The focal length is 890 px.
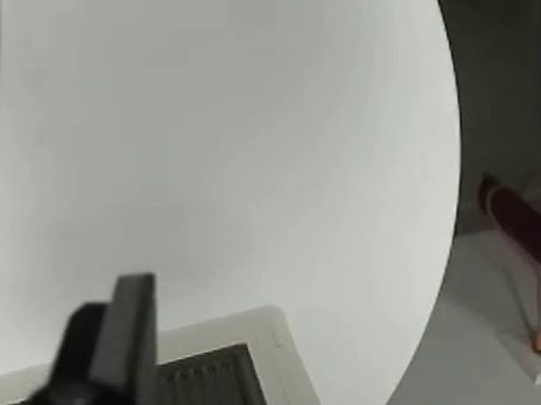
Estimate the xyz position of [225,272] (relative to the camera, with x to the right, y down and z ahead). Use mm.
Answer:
(-39, 60, 758)

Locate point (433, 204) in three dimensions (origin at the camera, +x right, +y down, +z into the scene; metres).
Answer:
(0.138, 0.002, 0.763)

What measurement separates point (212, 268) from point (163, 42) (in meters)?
0.198

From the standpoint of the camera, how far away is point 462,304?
1335 millimetres

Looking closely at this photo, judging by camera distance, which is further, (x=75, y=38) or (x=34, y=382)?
(x=34, y=382)

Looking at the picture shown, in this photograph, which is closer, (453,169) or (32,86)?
(32,86)

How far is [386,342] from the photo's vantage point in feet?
2.651

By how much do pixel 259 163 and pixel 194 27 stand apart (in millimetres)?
124

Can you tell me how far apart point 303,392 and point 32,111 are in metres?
0.299

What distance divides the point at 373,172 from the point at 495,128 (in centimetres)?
103.3

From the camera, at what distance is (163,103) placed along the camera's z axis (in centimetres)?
69.3

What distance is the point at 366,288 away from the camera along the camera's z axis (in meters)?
0.784

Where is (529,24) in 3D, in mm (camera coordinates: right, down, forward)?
(470, -324, 1647)

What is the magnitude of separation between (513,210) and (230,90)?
742 mm

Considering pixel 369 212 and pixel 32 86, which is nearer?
pixel 32 86

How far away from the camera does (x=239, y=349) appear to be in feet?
2.415

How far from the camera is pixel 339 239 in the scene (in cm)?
76.2

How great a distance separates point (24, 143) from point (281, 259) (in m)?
0.235

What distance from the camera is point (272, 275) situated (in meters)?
0.766

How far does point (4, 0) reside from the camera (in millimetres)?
644

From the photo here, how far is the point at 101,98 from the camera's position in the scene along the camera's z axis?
68.3 centimetres
